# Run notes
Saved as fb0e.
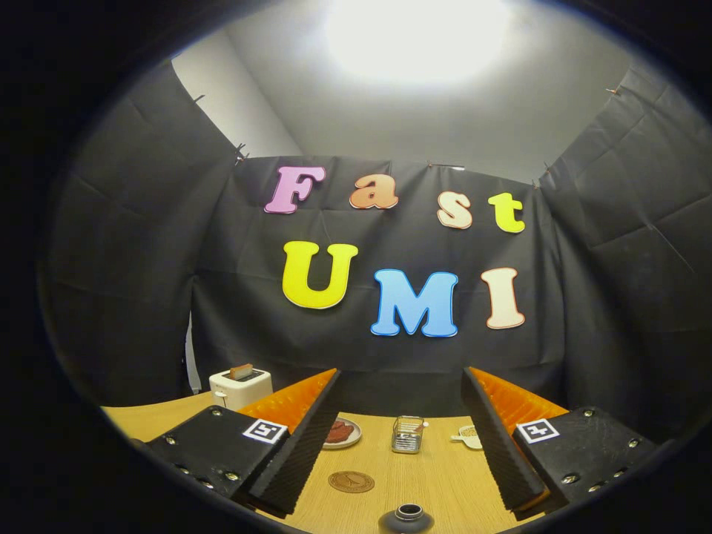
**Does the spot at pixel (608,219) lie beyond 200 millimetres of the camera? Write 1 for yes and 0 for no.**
1

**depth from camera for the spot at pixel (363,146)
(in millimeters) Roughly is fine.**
2521 millimetres

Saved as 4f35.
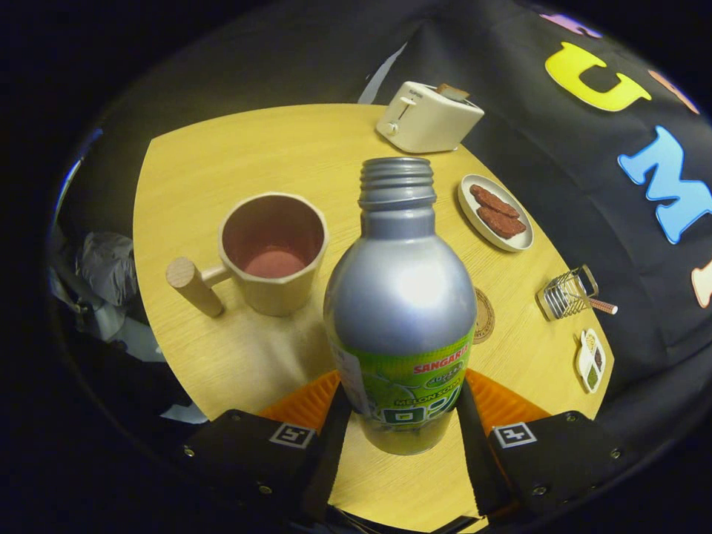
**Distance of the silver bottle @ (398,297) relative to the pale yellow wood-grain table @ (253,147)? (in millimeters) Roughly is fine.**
471 millimetres

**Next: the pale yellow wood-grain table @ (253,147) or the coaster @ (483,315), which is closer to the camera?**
the coaster

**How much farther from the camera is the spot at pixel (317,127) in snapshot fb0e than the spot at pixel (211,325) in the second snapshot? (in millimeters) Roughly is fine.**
2198 millimetres

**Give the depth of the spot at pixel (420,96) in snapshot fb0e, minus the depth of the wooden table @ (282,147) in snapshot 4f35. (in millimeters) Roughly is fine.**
1281 millimetres

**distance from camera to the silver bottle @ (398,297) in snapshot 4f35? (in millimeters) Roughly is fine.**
72 millimetres

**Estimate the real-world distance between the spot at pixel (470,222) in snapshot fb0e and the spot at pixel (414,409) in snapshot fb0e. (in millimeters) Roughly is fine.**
913 millimetres

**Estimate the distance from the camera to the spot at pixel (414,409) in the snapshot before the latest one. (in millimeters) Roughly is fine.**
723 millimetres

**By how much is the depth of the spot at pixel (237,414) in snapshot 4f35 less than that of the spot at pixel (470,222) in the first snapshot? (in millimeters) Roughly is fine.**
888 millimetres

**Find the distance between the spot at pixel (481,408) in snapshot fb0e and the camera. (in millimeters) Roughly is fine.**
89 millimetres

